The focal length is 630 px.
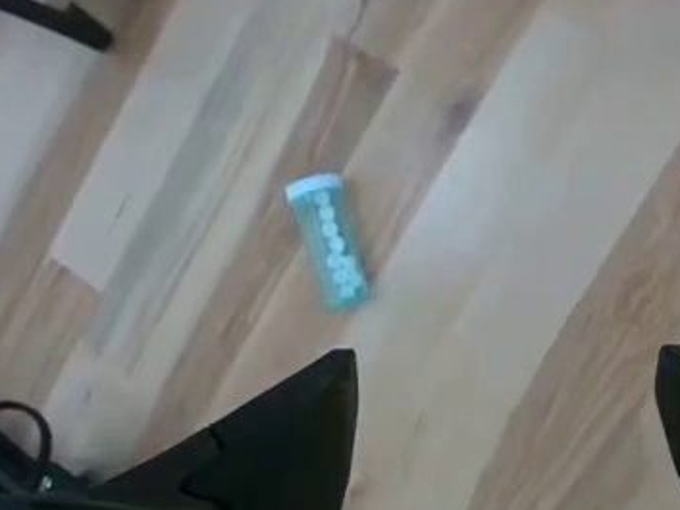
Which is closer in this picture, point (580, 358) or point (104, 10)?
point (580, 358)

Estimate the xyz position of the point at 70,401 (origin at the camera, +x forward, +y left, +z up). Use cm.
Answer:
(37.9, 14.9, -8.3)

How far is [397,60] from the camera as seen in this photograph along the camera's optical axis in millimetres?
308

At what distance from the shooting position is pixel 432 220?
0.300 metres

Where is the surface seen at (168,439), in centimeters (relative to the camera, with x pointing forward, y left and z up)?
(35.4, 9.0, -10.0)

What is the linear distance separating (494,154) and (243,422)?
0.236 metres

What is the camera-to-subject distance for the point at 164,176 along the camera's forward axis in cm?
35.9

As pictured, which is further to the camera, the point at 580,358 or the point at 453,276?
the point at 453,276

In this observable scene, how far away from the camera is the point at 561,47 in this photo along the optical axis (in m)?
0.278

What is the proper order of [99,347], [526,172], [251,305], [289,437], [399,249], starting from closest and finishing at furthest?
[289,437], [526,172], [399,249], [251,305], [99,347]

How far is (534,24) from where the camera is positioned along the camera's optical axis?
0.283m

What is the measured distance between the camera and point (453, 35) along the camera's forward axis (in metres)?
0.298

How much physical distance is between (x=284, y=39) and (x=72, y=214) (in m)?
0.157

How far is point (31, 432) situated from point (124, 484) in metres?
0.366

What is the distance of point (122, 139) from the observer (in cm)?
37.0

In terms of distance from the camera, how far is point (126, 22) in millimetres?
371

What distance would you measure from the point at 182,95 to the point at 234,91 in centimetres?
3.1

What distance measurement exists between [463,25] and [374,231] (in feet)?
0.355

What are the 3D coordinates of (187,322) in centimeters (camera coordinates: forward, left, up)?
(35.1, 7.9, -3.6)

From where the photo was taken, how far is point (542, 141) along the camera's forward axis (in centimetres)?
28.0

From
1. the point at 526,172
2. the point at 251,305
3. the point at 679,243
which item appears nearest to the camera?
the point at 679,243

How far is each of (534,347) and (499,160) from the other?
0.293 feet

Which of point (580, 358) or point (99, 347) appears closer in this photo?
point (580, 358)
